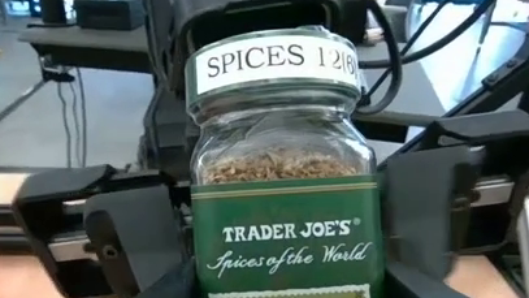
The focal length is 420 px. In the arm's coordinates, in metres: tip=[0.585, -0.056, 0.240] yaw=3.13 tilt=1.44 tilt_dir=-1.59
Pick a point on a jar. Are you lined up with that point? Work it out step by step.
Jar: at (274, 87)
Going straight down, the gripper lands at: (284, 271)
Gap right in the image ~ -0.006 m
Gap up in the image ~ -0.002 m
Image right, in the arm's axes = (cos(yaw), sin(yaw)) = (cos(3.13), sin(3.13)) = (-1.000, 0.012)
Image up, in the arm's axes = (-sin(yaw), cos(yaw)) = (-0.012, -1.000)
Move = gap right * image right + gap up * image up = -0.006 * (-1.000, 0.012) + (-0.002) * (-0.012, -1.000) = (0.006, 0.002) m
New position = tip + move = (0.585, -0.056) + (0.006, 0.002) = (0.591, -0.054) m
Length of the move = sqrt(0.006**2 + 0.002**2) = 0.006 m
Lined up (within 0.02 m)? 0.006 < 0.02, so yes
